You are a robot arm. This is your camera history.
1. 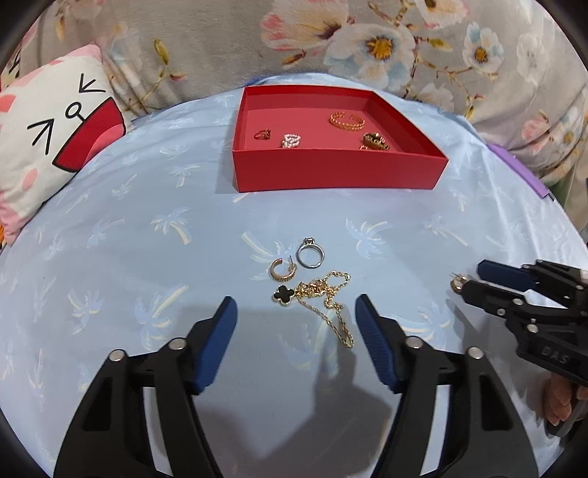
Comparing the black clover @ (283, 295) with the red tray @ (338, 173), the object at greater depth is the red tray.
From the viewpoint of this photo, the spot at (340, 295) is 14.7 cm away.
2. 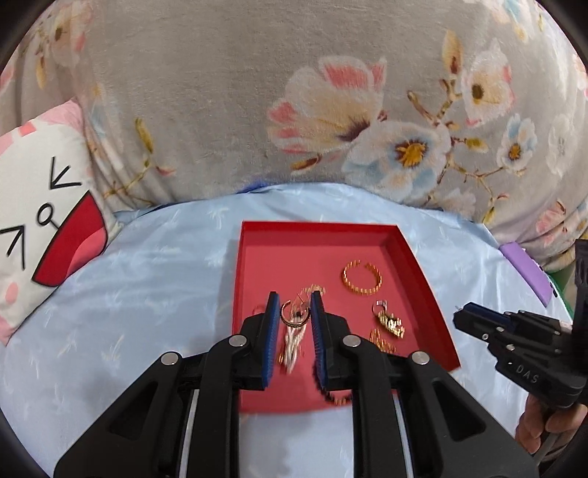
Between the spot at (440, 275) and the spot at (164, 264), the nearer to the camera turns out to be the spot at (164, 264).
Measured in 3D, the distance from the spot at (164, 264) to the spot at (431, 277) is 43.6 cm.
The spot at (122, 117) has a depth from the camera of 26.7 cm.
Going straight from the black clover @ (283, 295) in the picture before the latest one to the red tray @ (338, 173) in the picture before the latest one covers 13.5 cm.
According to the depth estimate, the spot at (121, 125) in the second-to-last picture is 32.1 cm from the camera.
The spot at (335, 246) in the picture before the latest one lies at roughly 17.7 cm from the camera.
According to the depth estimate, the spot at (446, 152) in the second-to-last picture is 33.5 cm from the camera.
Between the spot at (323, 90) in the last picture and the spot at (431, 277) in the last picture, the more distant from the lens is the spot at (431, 277) in the last picture.
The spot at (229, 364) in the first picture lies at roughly 11.1 cm from the camera.
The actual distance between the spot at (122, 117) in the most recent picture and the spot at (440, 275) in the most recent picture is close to 63.3 cm.
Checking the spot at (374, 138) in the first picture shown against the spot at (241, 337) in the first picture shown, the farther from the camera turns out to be the spot at (374, 138) in the first picture shown.
